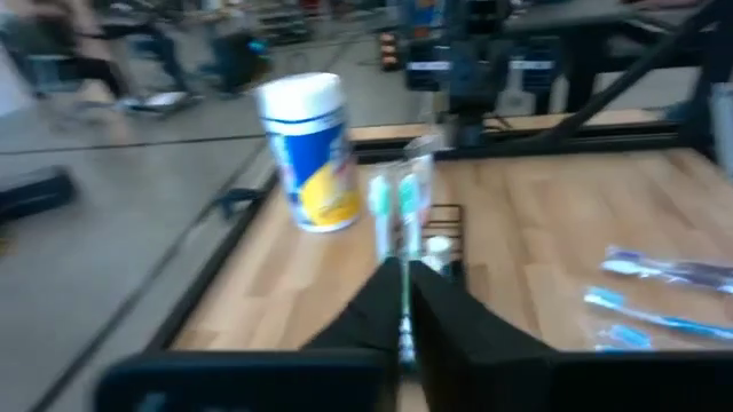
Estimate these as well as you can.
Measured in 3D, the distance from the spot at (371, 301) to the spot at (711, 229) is 67.1 cm.
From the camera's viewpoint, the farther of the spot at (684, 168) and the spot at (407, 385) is the spot at (684, 168).
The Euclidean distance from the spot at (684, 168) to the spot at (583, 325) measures 47.2 cm.
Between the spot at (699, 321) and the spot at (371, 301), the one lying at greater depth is the spot at (699, 321).
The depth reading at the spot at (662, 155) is 73.0 cm.
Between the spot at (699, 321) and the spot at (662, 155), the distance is 45.5 cm.
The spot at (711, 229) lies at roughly 53.1 cm from the camera.
